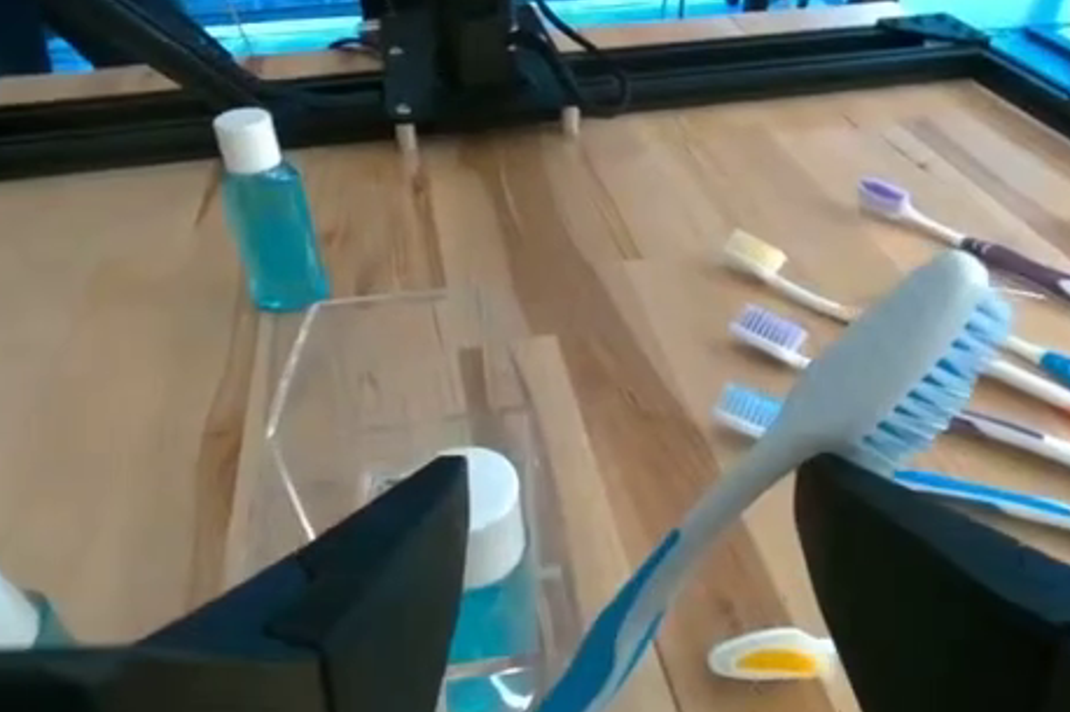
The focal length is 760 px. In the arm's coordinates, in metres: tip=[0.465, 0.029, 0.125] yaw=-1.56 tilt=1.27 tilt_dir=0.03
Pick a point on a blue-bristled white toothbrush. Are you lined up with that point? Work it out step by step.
Blue-bristled white toothbrush: at (881, 393)
Going straight down, the gripper lands: below the image
Error right in the image ≈ 0.031 m
Error up in the image ≈ 0.002 m
Image right, in the arm's axes = (cos(yaw), sin(yaw)) = (cos(-1.56), sin(-1.56)) = (0.011, -1.000)
Image up, in the arm's axes = (-sin(yaw), cos(yaw)) = (1.000, 0.011)
Move = error right × image right + error up × image up = 0.031 × (0.011, -1.000) + 0.002 × (1.000, 0.011) = (0.002, -0.031) m
Goal = tip + move = (0.465, 0.029) + (0.002, -0.031) = (0.467, -0.002) m
Distance to move = √(0.002² + (-0.031)²) = 0.031 m
Lined up (within 0.02 m)? 0.031 ≥ 0.02, so no
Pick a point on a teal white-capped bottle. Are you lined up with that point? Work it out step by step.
Teal white-capped bottle: at (265, 199)
Going straight down, the gripper lands: below the image
Error right in the image ≈ -0.146 m
Error up in the image ≈ 0.217 m
Image right, in the arm's axes = (cos(yaw), sin(yaw)) = (cos(-1.56), sin(-1.56)) = (0.011, -1.000)
Image up, in the arm's axes = (-sin(yaw), cos(yaw)) = (1.000, 0.011)
Move = error right × image right + error up × image up = -0.146 × (0.011, -1.000) + 0.217 × (1.000, 0.011) = (0.215, 0.148) m
Goal = tip + move = (0.465, 0.029) + (0.215, 0.148) = (0.680, 0.177) m
Distance to move = √(0.215² + 0.148²) = 0.261 m
Lined up (within 0.02 m)? 0.261 ≥ 0.02, so no
